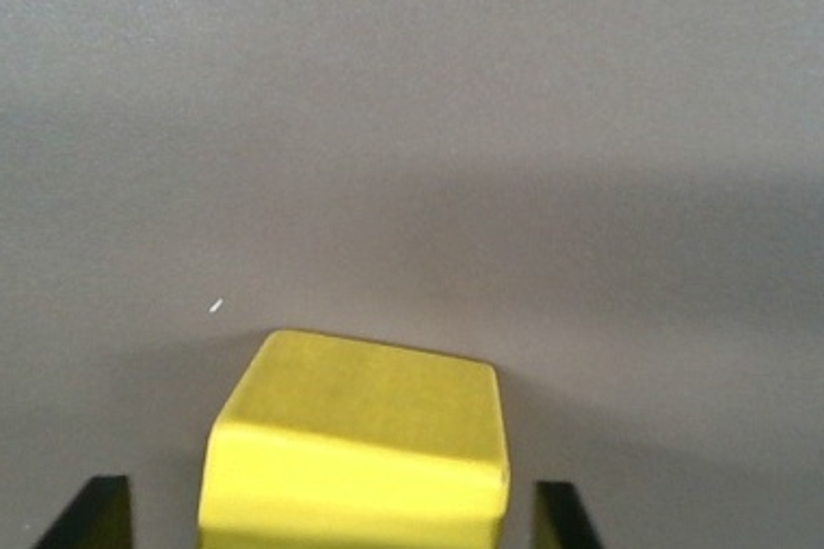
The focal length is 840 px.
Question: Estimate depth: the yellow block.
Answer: About 0.13 m.

